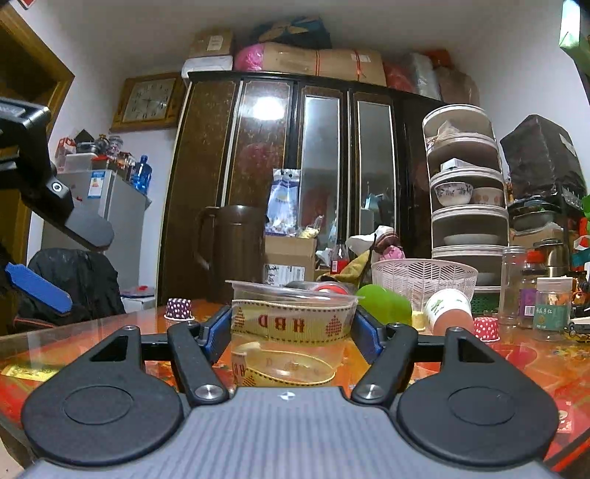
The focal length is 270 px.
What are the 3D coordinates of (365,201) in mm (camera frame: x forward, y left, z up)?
(1371, -383, 228)

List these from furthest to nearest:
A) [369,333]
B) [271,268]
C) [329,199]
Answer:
[329,199], [271,268], [369,333]

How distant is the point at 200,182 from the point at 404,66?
5.383ft

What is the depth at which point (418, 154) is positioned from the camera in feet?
4.548

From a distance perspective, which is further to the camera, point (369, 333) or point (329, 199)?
point (329, 199)

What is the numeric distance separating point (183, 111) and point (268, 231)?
876mm

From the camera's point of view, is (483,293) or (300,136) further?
(300,136)

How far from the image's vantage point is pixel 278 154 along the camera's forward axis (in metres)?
1.360

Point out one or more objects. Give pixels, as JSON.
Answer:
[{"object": "clear plastic cup", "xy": [291, 328]}, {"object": "orange floral table", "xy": [528, 361]}]

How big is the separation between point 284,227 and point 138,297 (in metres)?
0.807

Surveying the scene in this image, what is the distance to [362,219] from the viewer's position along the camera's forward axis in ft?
4.466

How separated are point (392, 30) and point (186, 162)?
1.686m

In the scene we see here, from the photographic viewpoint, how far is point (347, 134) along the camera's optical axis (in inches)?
55.14

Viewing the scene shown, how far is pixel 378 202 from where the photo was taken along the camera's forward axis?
1374 millimetres

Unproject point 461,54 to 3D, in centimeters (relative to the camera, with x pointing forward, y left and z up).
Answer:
(143.0, -132.2, 148.7)

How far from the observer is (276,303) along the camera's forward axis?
0.103m

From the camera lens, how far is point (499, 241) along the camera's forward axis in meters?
0.555

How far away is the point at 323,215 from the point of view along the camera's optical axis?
1.350 meters
